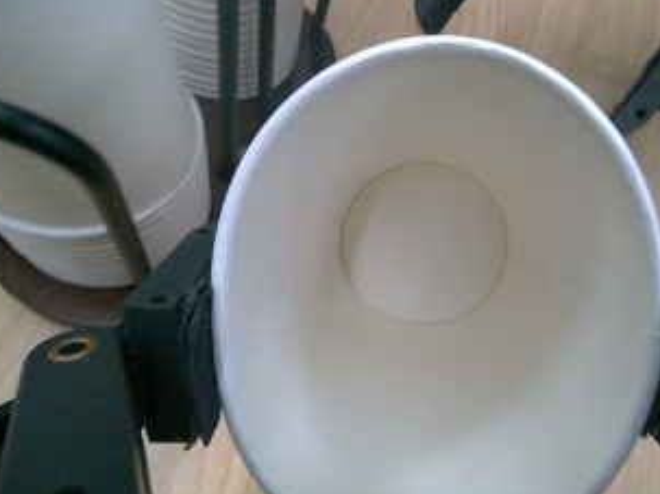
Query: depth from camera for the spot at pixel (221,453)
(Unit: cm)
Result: In this image, the depth of the spot at pixel (221,453) is roughly 18.3 cm.
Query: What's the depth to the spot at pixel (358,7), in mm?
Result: From the viewpoint of this photo, the spot at pixel (358,7) is 296 mm away.
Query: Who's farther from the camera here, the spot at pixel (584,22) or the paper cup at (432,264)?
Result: Of the spot at pixel (584,22) and the paper cup at (432,264), the one sitting further away is the spot at pixel (584,22).
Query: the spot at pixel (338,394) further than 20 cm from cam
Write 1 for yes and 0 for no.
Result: 0
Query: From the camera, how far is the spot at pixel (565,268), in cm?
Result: The spot at pixel (565,268) has a depth from the camera of 9.2 cm.
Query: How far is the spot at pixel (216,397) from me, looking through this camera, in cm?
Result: The camera sees the spot at pixel (216,397) at a depth of 8.1 cm.
